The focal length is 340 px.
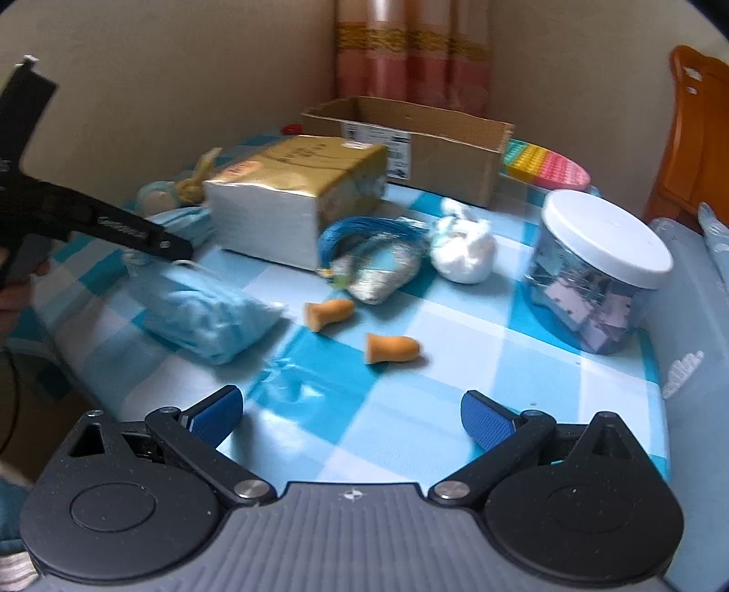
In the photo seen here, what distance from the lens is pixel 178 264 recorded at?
187 millimetres

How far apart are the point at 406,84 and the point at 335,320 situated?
58.2 centimetres

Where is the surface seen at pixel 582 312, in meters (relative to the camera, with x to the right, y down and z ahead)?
(0.141, 0.000, 0.174)

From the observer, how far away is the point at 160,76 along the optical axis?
306mm

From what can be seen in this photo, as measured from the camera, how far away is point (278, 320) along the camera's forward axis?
19.9 cm

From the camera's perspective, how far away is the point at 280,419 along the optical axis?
5.94 inches

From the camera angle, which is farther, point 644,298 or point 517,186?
point 517,186

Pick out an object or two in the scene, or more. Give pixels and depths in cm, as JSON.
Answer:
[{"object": "table", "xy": [460, 378], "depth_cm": 16.9}]

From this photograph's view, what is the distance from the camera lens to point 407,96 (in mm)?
612

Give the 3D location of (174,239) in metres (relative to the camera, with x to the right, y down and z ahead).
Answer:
(-0.110, -0.045, 0.186)

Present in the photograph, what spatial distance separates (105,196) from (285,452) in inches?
15.21

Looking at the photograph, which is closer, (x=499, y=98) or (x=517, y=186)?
(x=517, y=186)

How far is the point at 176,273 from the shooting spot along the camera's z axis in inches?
6.97

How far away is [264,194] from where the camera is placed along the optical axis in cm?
20.4

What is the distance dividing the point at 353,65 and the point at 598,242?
67.8cm

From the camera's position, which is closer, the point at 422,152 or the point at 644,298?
the point at 644,298

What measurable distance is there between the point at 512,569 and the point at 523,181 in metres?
0.46

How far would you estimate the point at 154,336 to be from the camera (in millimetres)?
187
